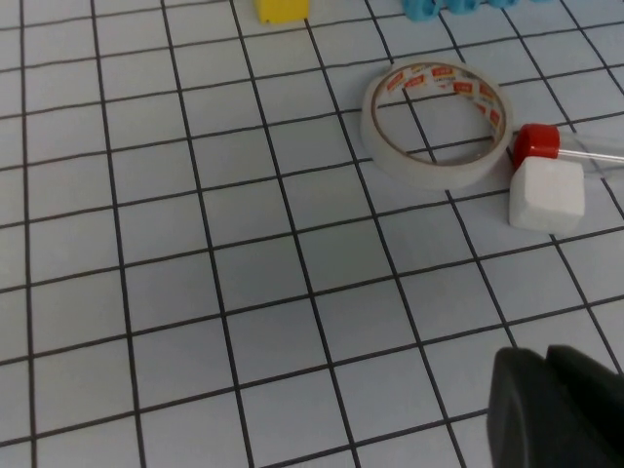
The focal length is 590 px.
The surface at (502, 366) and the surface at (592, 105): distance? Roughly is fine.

37 centimeters.

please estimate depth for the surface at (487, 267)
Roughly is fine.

35 centimeters.

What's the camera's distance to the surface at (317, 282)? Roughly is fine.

34 centimeters.

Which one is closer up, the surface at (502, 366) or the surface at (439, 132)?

The surface at (502, 366).

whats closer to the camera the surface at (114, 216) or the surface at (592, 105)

The surface at (114, 216).

